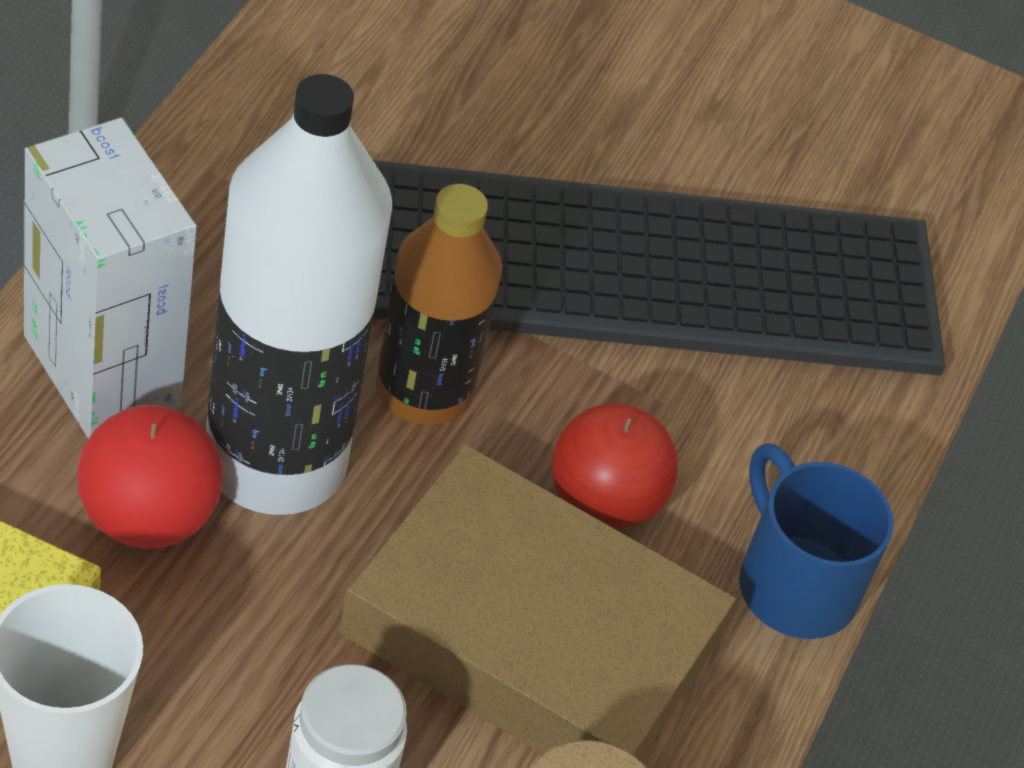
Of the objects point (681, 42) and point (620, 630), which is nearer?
point (620, 630)

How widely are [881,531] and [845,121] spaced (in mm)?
414

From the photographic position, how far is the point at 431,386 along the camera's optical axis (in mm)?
1544

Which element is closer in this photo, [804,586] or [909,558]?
[804,586]

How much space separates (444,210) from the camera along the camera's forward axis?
1.456 m

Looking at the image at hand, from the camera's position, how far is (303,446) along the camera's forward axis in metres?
1.464

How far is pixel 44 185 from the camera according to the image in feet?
4.697

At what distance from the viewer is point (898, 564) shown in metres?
2.436

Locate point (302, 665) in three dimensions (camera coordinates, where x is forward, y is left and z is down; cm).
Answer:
(145.0, 12.0, 16.2)

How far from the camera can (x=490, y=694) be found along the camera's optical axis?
56.09 inches

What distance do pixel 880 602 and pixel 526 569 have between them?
3.313 ft

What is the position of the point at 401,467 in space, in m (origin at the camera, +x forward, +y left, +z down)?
(1.549, 0.068, 0.051)

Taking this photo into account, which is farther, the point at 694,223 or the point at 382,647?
the point at 694,223

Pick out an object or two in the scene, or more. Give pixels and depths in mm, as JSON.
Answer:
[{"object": "mug", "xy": [824, 529], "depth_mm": 1547}, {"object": "jar", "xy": [349, 721], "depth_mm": 1314}]

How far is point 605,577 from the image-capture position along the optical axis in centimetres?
146.5

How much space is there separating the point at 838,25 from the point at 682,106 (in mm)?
160

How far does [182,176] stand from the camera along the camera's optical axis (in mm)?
1672

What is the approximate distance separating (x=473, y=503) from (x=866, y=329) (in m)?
0.327
